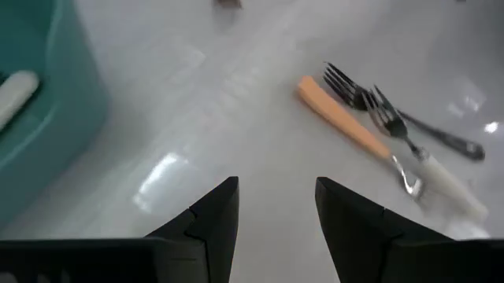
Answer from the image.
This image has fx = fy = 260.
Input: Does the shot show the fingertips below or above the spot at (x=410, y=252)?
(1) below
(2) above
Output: (2)
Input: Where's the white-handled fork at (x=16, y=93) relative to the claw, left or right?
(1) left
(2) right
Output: (1)
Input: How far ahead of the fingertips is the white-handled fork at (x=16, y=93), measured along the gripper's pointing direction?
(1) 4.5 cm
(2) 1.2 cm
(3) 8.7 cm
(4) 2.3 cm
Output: (3)
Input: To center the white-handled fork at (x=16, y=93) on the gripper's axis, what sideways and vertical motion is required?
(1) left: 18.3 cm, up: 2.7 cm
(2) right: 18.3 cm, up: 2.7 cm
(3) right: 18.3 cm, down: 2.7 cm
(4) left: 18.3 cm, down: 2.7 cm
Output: (1)
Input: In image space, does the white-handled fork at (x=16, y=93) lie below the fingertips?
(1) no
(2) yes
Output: (1)
